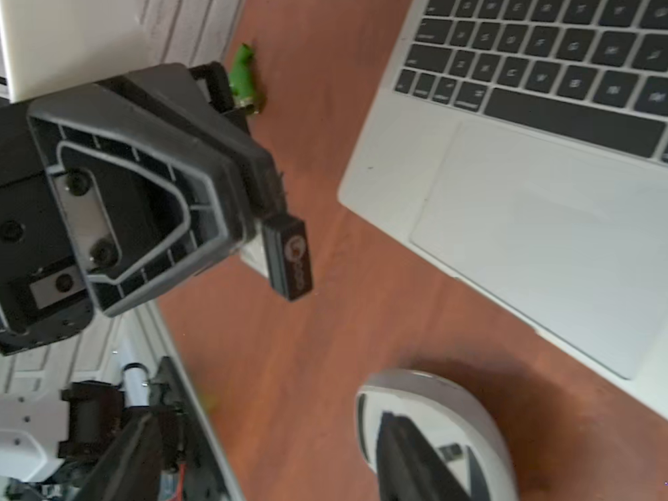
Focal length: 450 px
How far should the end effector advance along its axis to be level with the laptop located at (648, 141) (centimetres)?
13.4 cm
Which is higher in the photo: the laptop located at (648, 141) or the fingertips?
the laptop located at (648, 141)
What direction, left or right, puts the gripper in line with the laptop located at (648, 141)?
right
